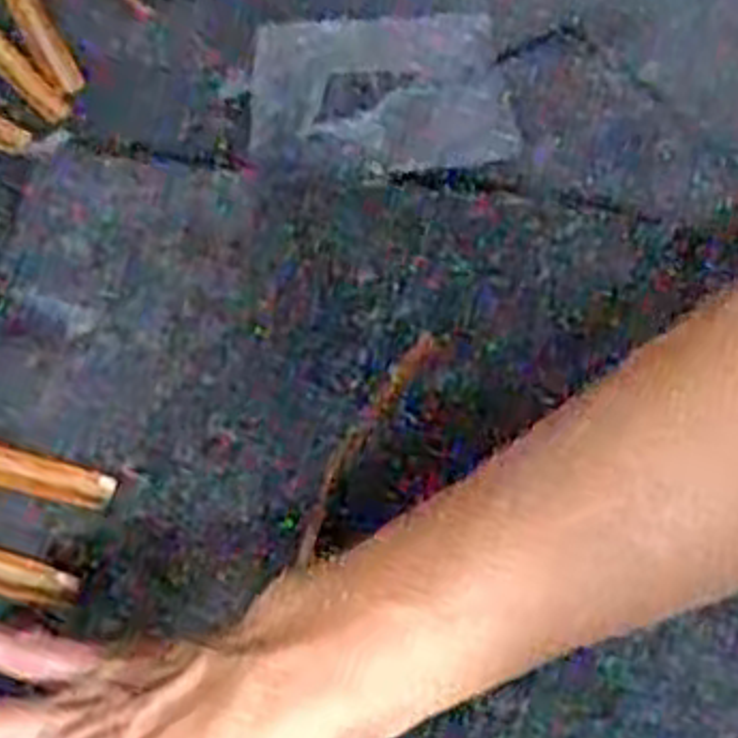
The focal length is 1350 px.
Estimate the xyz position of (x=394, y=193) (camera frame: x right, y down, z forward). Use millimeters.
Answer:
(13, -82, 625)

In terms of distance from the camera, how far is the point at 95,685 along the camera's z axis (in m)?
0.438

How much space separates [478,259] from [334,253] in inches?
2.57

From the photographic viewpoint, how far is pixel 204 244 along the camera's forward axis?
0.624 meters

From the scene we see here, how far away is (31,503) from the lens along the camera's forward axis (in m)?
0.575

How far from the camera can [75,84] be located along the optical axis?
72.9 centimetres

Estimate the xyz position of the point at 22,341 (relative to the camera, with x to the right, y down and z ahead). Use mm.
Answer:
(-156, -13, 635)

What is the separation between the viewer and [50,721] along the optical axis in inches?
17.40

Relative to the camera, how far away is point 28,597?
558mm

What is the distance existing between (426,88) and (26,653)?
1.130 ft

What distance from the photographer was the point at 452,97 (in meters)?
0.675

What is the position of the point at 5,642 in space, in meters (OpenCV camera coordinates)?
(-0.119, 0.090, 0.468)

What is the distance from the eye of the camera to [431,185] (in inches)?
24.83

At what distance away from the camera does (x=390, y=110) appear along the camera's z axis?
672 millimetres

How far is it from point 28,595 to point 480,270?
234 millimetres
